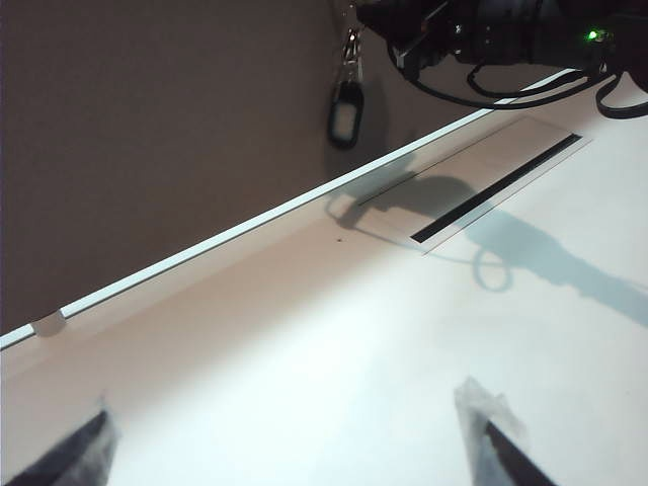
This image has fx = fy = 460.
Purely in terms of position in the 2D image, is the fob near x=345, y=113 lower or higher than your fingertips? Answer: higher
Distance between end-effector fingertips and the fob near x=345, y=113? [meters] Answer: 0.431 m
